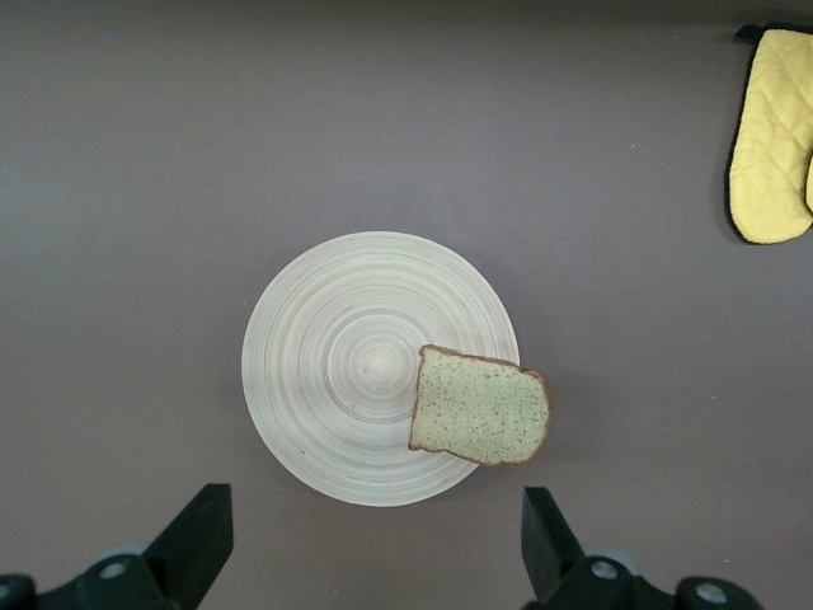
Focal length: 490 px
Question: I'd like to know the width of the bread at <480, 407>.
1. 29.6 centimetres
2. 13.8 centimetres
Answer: 2.

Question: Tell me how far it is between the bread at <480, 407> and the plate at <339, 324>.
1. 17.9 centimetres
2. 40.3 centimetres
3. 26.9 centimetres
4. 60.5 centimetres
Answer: 1.

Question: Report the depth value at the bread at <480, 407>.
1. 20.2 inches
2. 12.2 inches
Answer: 1.

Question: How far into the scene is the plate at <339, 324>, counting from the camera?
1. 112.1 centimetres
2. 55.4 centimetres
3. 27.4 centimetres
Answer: 2.

